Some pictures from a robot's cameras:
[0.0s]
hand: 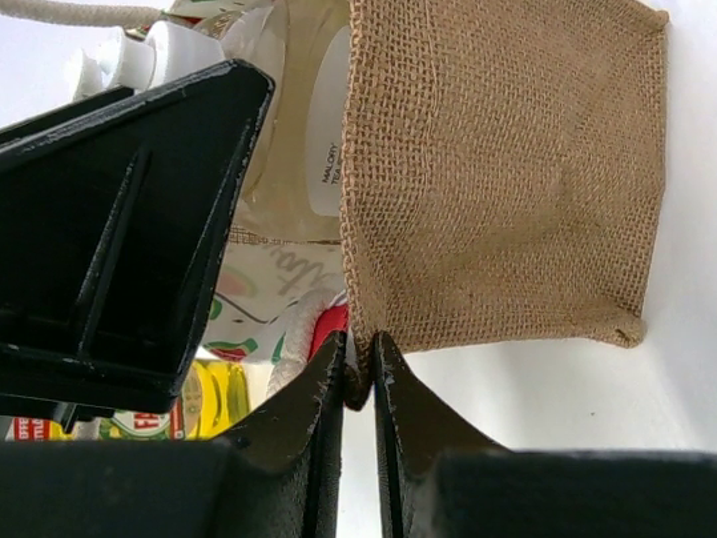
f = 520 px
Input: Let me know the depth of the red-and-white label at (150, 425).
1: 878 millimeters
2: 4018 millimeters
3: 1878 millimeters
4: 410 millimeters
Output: 4
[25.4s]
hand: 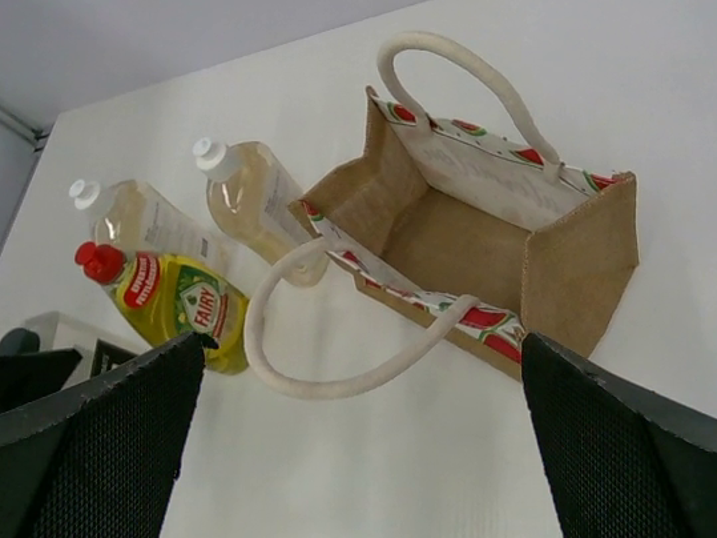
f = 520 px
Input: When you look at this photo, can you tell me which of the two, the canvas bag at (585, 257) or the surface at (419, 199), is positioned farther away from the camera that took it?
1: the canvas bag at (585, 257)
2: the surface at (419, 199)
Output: 2
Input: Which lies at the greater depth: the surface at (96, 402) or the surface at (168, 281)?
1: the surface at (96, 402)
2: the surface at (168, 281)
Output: 2
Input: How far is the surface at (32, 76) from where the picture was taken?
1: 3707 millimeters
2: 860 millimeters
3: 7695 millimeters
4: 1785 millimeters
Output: 2
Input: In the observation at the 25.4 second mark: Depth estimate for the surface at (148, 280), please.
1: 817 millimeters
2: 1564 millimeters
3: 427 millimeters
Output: 3
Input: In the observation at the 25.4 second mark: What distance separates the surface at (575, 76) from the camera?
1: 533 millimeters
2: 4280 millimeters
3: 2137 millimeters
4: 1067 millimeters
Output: 1
